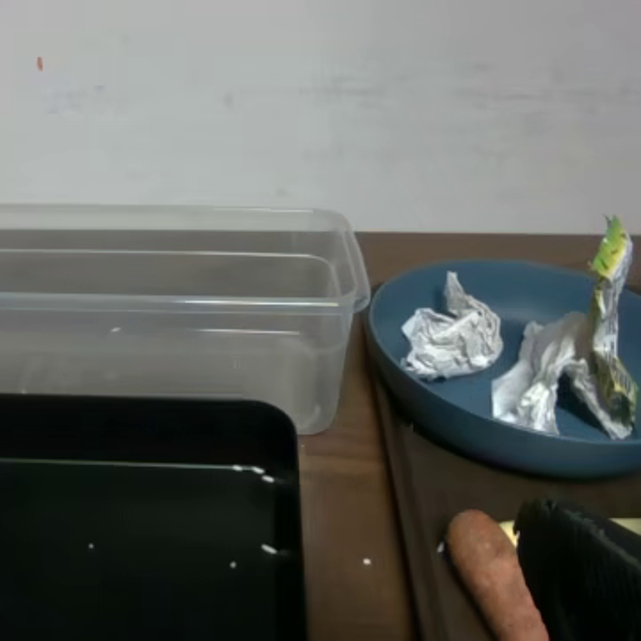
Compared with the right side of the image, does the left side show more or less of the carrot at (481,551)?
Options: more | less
less
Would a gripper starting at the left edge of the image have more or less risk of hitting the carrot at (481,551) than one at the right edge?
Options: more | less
less
